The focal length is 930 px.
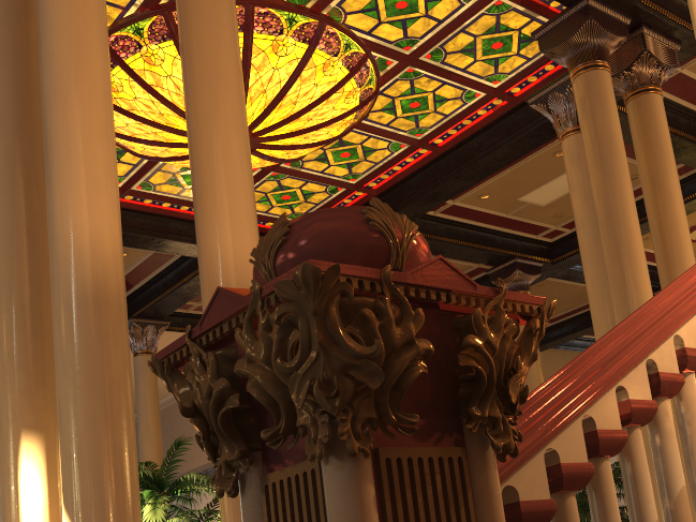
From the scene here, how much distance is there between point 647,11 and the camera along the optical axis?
874 cm

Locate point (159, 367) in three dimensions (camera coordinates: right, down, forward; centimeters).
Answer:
(-30, 17, 152)

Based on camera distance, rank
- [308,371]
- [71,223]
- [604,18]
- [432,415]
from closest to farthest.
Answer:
[308,371]
[432,415]
[71,223]
[604,18]

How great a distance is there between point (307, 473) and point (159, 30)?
7.69 m

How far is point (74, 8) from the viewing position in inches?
206

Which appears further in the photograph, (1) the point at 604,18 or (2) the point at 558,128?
(2) the point at 558,128

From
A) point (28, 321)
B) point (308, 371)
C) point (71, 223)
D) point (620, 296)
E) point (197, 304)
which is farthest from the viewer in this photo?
point (197, 304)

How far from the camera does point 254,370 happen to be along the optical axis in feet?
4.32

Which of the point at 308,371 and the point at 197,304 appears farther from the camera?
the point at 197,304

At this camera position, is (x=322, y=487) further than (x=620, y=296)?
No

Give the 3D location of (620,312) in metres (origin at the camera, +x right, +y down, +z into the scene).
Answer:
(2.31, 0.42, 7.75)

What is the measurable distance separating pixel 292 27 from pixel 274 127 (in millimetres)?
1099

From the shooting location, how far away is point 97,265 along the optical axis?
15.6ft

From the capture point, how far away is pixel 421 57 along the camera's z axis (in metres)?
9.60

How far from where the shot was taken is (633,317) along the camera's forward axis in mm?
2084

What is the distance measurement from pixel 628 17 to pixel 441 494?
820 cm

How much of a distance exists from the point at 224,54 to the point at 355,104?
414cm

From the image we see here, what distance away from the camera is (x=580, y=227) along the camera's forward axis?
9294 mm

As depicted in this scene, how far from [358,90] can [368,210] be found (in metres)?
8.29

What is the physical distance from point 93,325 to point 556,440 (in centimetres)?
332

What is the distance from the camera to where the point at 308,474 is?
132 cm

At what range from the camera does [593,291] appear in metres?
9.04

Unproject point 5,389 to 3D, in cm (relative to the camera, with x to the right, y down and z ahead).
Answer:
(-183, 71, 520)
